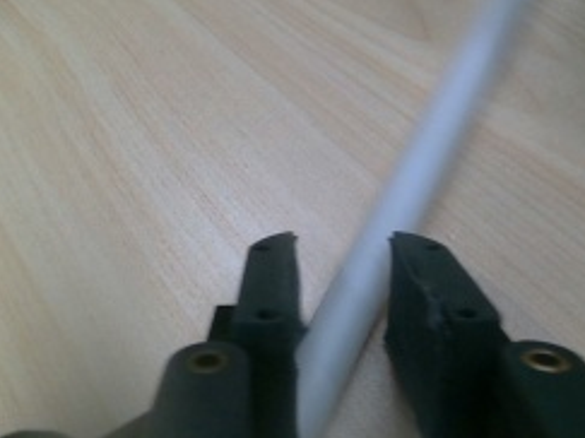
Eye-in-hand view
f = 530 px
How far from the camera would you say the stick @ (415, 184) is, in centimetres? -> roughly 13.5 centimetres
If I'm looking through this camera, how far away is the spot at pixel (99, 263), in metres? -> roughly 0.129 metres
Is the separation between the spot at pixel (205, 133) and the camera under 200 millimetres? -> yes
